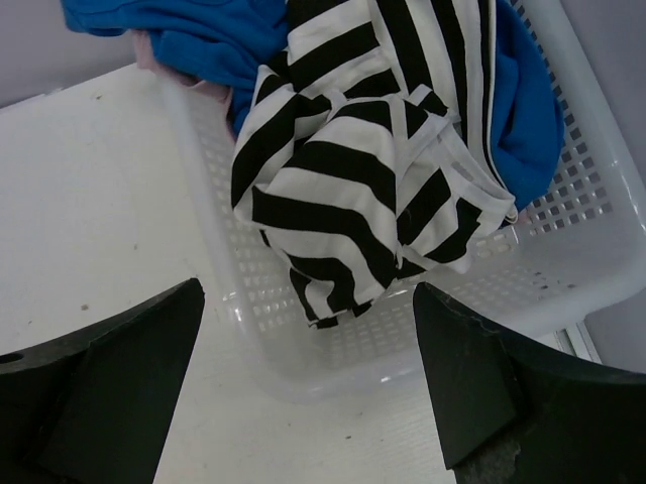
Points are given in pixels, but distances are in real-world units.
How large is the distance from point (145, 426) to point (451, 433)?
0.083 m

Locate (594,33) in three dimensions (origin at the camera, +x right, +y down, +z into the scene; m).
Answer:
(0.169, -0.134, 0.244)

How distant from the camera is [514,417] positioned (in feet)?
0.237

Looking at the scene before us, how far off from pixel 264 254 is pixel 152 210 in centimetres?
14.1

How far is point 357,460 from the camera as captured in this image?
0.329 metres

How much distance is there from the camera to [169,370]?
0.391 feet

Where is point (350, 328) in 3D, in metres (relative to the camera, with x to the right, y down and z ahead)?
(0.023, 0.067, 0.333)

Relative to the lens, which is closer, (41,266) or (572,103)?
(572,103)

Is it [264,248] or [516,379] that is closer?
[516,379]

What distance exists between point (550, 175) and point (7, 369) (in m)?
0.292

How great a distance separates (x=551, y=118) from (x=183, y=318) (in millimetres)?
247

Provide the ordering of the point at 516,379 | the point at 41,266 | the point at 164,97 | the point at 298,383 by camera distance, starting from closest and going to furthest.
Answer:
the point at 516,379, the point at 298,383, the point at 164,97, the point at 41,266

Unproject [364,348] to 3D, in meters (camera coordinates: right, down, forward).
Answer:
(0.028, 0.069, 0.271)

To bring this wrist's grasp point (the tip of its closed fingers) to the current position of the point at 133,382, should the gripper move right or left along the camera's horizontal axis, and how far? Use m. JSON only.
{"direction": "left", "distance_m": 0.041}

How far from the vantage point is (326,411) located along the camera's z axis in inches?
13.21

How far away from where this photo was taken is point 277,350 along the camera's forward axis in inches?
10.32

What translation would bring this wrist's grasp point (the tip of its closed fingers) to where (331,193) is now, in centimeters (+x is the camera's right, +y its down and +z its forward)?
(1.1, -5.0, 9.5)

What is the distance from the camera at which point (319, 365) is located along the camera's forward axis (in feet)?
0.867

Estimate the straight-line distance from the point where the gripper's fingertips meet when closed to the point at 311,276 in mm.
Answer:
128

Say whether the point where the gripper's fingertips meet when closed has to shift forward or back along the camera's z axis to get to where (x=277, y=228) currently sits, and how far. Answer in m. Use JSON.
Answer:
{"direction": "forward", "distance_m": 0.096}

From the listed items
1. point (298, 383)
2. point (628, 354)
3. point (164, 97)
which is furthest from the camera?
point (628, 354)

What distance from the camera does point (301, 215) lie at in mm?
245

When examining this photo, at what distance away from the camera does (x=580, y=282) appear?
9.49 inches

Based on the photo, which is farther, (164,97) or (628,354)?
(628,354)

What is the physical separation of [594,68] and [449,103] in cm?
9.1

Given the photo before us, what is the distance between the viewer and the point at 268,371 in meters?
0.245

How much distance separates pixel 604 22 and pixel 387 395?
0.986 feet
